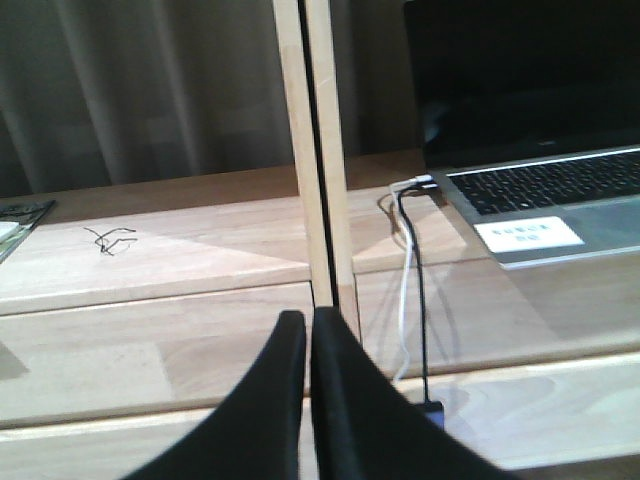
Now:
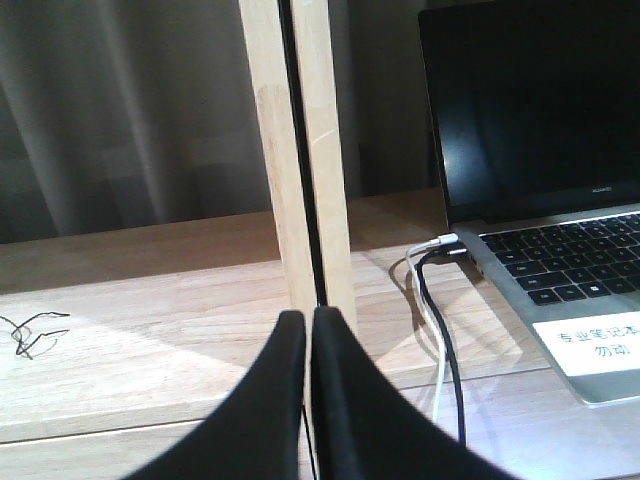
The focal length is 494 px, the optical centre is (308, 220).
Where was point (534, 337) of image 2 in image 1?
[475, 233]
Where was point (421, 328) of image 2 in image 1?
[397, 233]
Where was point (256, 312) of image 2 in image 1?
[277, 227]
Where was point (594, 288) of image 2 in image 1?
[524, 204]
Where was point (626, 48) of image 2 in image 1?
[568, 31]
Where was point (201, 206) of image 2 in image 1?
[228, 165]
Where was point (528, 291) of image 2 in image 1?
[476, 207]
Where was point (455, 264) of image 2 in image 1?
[427, 196]
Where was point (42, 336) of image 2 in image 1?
[118, 242]
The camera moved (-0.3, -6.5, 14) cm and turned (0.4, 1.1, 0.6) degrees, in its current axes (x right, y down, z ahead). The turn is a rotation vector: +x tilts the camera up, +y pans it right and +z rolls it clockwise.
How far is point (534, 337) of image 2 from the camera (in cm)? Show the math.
Same point in image 1: (475, 233)
Lens distortion: small
Without the rotation = (475, 233) rotated by (-0.4, -1.1, -0.6) degrees = (465, 235)
Disparity in y = 235 - 337 = -102 px
Pixels from centre = 235 - 220 = 15 px
Depth = (focal length * move down - pixels from centre * move ahead) / disparity = (494 * (-6.5) - 15 * 14) / (-102) = (-3211 - 210) / (-102) = -3421 / (-102) = 33.5 cm
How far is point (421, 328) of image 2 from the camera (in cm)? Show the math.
Same point in image 1: (397, 233)
Lens distortion: small
Without the rotation = (397, 233) rotated by (-0.4, -1.1, -0.6) degrees = (387, 236)
Disparity in y = 236 - 328 = -92 px
Pixels from centre = 236 - 220 = 16 px
Depth = (focal length * move down - pixels from centre * move ahead) / disparity = (494 * (-6.5) - 16 * 14) / (-92) = (-3211 - 224) / (-92) = -3435 / (-92) = 37.3 cm
